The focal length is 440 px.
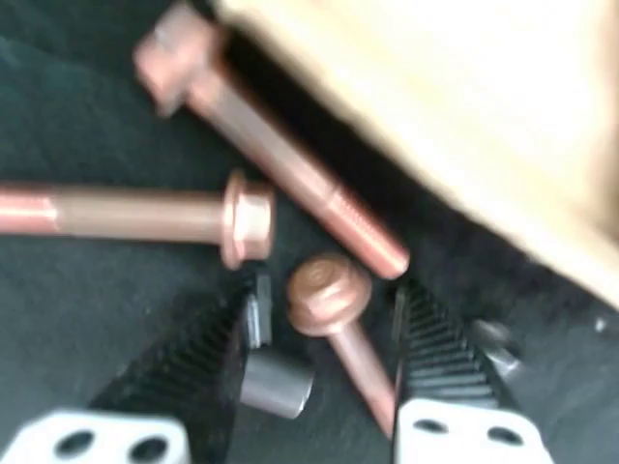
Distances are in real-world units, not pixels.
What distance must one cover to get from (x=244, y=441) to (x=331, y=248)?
0.255ft

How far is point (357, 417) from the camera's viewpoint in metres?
0.135

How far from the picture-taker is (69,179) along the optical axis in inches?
4.33

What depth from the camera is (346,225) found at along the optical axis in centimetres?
10.3

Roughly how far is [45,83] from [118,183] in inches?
1.05

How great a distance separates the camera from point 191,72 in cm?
8.9

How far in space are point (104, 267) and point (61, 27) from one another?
5.8 cm

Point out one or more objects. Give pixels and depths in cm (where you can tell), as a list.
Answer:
- copper bolt (338, 319): 11.0 cm
- grey sleeve (276, 383): 11.9 cm
- cardboard box wall (434, 107)

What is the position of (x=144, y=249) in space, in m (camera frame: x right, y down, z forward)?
(-0.040, 0.006, 0.113)

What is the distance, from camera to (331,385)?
130mm

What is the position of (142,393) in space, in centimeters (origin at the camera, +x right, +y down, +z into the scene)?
(-3.0, 3.1, 8.3)

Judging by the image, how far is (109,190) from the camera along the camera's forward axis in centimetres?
10.3

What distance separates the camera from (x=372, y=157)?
0.107m

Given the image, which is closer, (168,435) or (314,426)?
(168,435)

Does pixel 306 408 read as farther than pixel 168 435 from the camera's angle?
Yes

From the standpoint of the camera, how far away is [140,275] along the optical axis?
0.117m

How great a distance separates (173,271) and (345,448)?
80 millimetres

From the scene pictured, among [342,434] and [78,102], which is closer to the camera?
[78,102]
